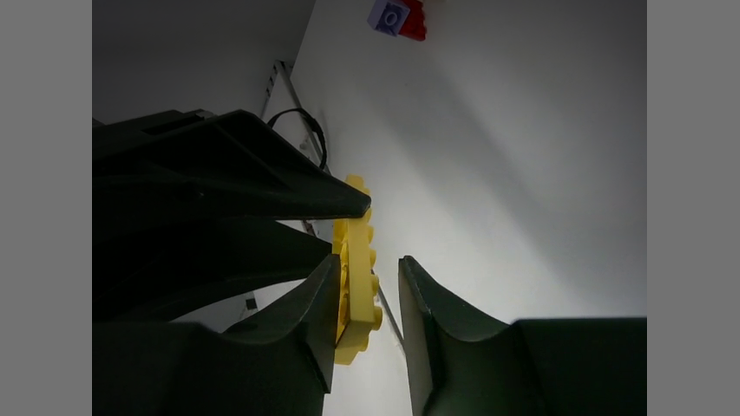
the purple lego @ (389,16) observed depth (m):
0.35
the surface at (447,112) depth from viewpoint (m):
0.36
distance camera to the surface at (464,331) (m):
0.07
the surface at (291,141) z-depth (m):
0.67
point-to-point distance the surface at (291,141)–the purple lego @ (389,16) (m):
0.37
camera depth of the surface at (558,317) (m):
0.27
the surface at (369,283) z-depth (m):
0.13
